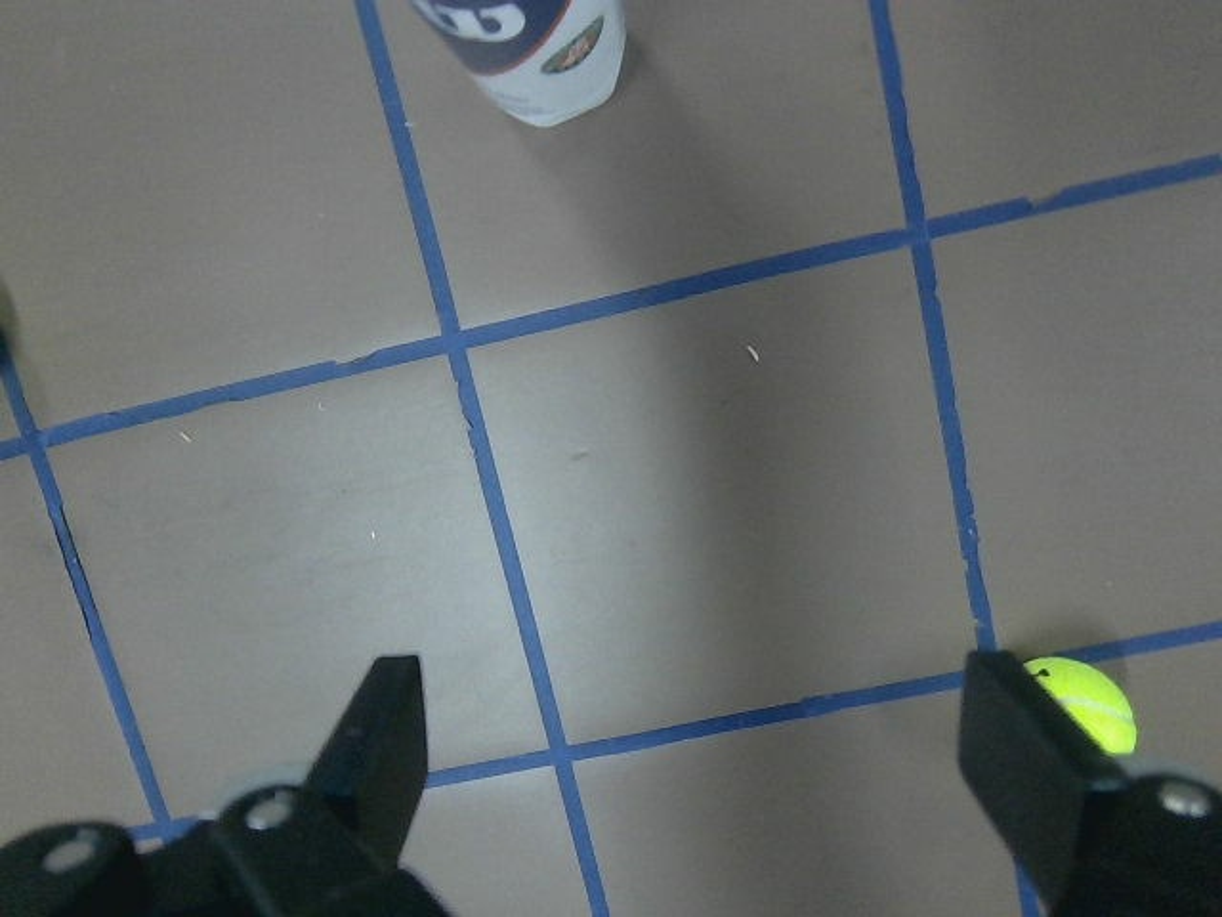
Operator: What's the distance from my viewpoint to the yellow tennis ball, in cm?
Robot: Roughly 42.5 cm.
